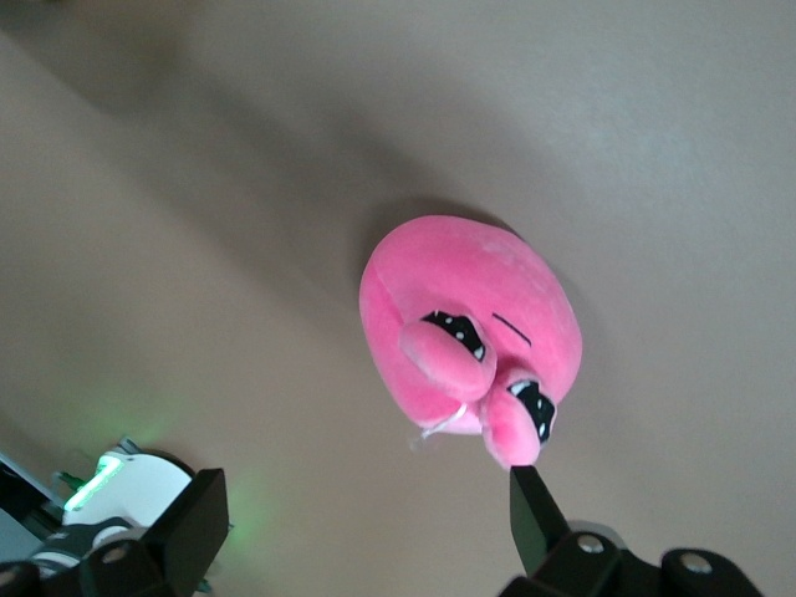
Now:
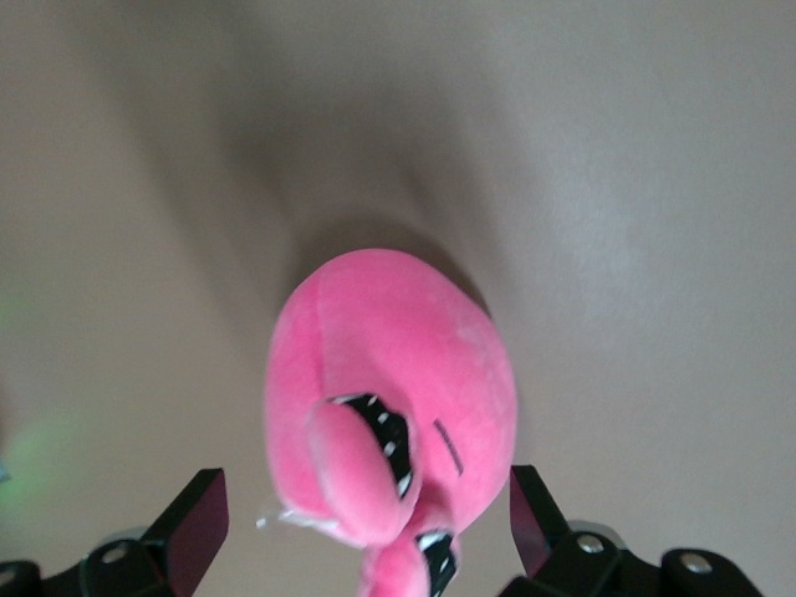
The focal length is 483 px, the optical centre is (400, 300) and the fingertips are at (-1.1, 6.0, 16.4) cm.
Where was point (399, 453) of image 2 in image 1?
[469, 337]
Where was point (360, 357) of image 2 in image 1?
[420, 295]
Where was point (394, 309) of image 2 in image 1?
[431, 253]
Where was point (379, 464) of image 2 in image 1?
[454, 343]
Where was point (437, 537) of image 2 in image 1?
[524, 385]
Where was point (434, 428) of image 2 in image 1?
[494, 319]
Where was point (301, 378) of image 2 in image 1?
[390, 329]
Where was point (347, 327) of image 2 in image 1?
[404, 280]
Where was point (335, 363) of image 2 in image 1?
[406, 307]
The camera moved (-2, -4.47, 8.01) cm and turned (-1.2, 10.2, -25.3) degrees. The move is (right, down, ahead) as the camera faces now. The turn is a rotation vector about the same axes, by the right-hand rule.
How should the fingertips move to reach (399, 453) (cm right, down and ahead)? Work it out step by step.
Match in image 1: (469, 337)
Lens distortion: small
Corrected for the turn = (469, 337) rotated by (1.2, -10.2, 25.3) degrees = (365, 334)
Disparity in y = 334 − 453 = -119 px
Pixels from centre = 334 − 300 = 34 px
Depth = (focal length × move down − pixels from centre × move ahead) ÷ disparity = (483 × (-4.47) − 34 × 8.01) ÷ (-119) = (-2159.01 − 272.34) ÷ (-119) = -2431.35 ÷ (-119) = 20.4 cm
Right of the camera = (x − centre x) × depth ÷ focal length = (399 − 400) × 20.4 ÷ 483 = 0.0 cm
Down from the camera = (y − centre y) × depth ÷ focal length = (453 − 300) × 20.4 ÷ 483 = 6.5 cm
From the fingertips = (right, down, depth) − fingertips = (0.0, 6.5, 20.4) − (-1.1, 6.0, 16.4) = (1.1, 0.5, 4.0) cm
Between the fingers? no
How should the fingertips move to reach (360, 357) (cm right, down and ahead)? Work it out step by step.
Match in image 1: (420, 295)
Lens distortion: small
Corrected for the turn = (420, 295) rotated by (1.2, -10.2, 25.3) degrees = (339, 275)
Disparity in y = 275 − 357 = -82 px
Pixels from centre = 275 − 300 = -25 px
Depth = (focal length × move down − pixels from centre × move ahead) ÷ disparity = (483 × (-4.47) − (-25) × 8.01) ÷ (-82) = (-2159.01 − (-200.25)) ÷ (-82) = -1958.76 ÷ (-82) = 23.9 cm
Right of the camera = (x − centre x) × depth ÷ focal length = (360 − 400) × 23.9 ÷ 483 = -2.0 cm
Down from the camera = (y − centre y) × depth ÷ focal length = (357 − 300) × 23.9 ÷ 483 = 2.8 cm
From the fingertips = (right, down, depth) − fingertips = (-2.0, 2.8, 23.9) − (-1.1, 6.0, 16.4) = (-0.9, -3.2, 7.5) cm
Between the fingers? no
